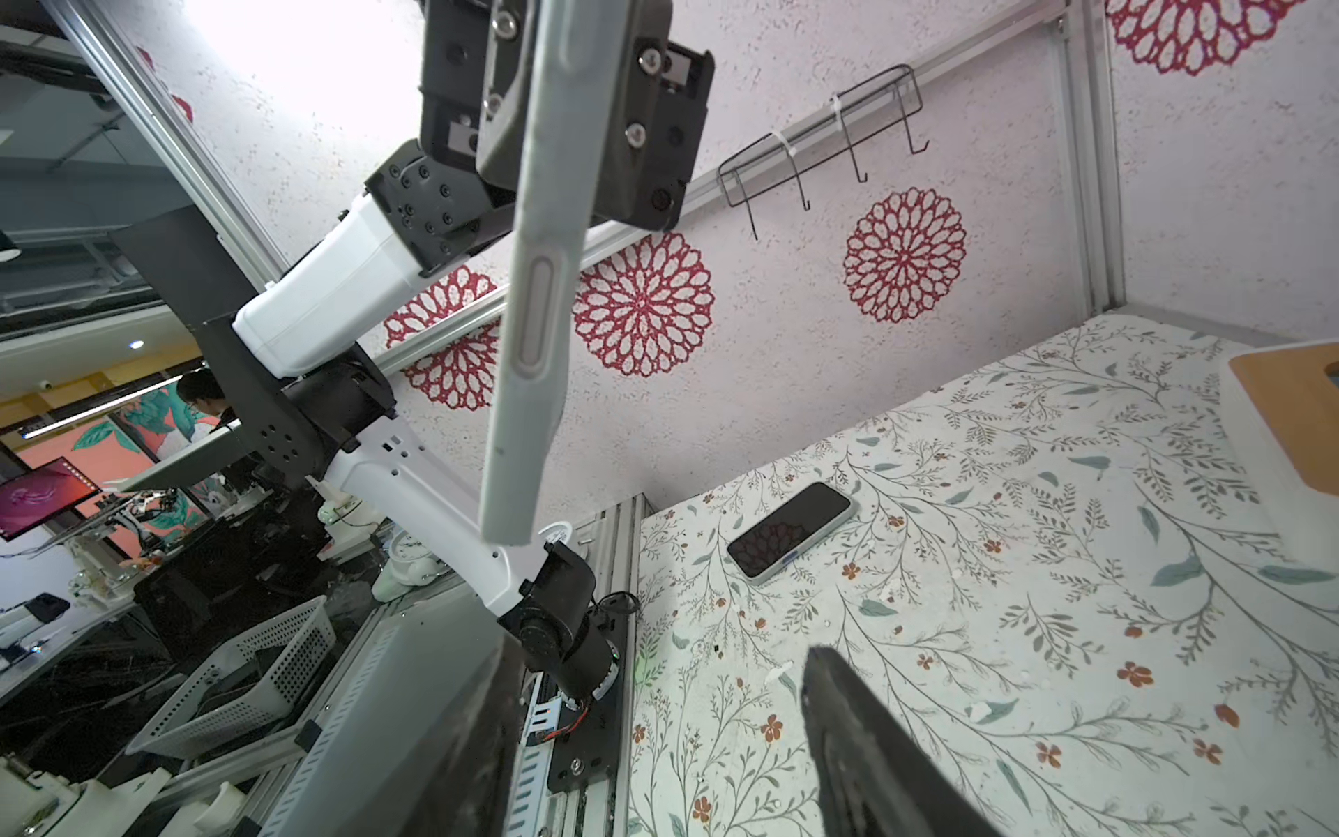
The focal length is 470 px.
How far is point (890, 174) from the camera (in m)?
0.62
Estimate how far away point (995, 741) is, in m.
0.31
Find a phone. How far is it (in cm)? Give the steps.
Location: (806, 518)
Opposite edges: (739, 567), (842, 493)
Apparent size = √((842 − 739)² + (567 − 493)²) = 127 px
Real size ≈ 14.9 cm
Distance from the camera = focal length × real size ÷ apparent size = 470 × 14.9 ÷ 127 = 55.1 cm
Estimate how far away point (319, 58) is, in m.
0.56
